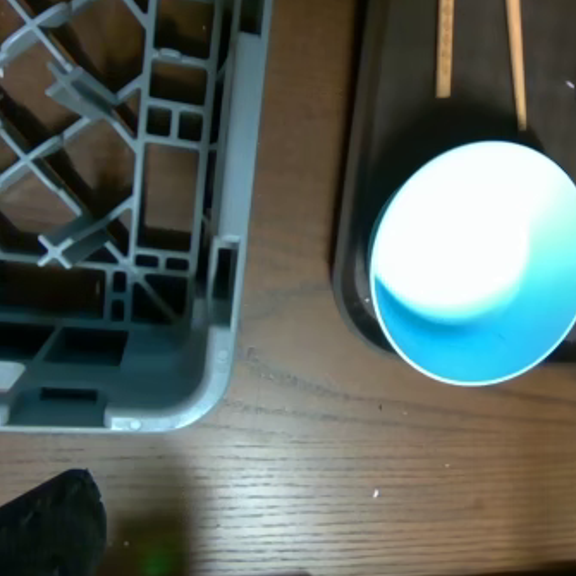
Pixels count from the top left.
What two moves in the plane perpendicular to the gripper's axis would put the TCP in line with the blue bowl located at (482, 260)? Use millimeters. right 71 mm / down 48 mm
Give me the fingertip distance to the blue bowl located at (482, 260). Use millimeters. about 240 mm
